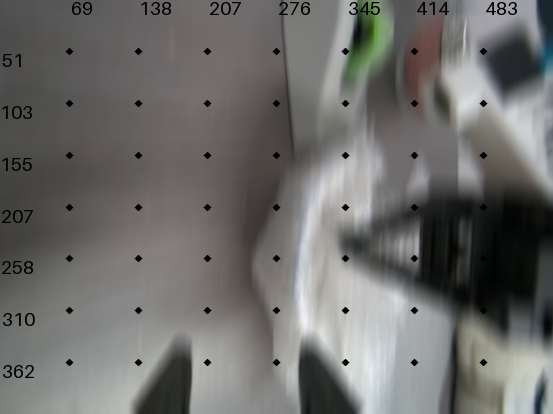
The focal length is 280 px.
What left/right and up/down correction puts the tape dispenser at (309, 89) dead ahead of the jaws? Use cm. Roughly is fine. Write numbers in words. right by five centimetres, up by six centimetres
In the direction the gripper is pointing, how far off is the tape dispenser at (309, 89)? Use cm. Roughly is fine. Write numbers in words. fifteen centimetres
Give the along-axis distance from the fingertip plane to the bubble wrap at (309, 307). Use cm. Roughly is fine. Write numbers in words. five centimetres
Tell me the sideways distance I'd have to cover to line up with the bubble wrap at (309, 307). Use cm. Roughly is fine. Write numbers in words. right by four centimetres
